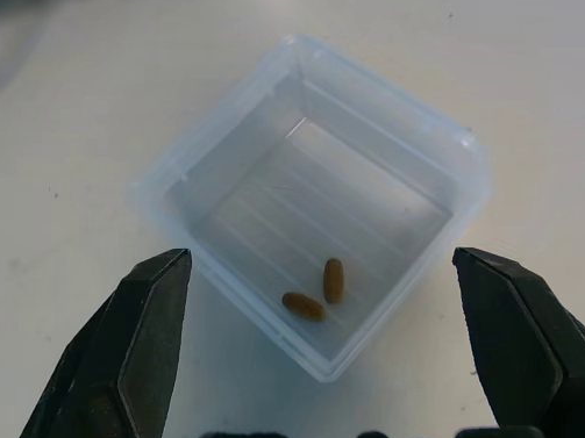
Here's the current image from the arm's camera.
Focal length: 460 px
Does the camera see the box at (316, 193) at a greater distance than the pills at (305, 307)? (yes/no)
yes
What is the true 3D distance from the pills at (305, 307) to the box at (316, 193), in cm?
~5.5 centimetres
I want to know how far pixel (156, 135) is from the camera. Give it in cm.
~23.5 centimetres
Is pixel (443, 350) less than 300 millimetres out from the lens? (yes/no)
yes
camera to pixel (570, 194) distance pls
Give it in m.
~0.191 metres
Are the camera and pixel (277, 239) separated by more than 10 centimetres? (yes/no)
yes
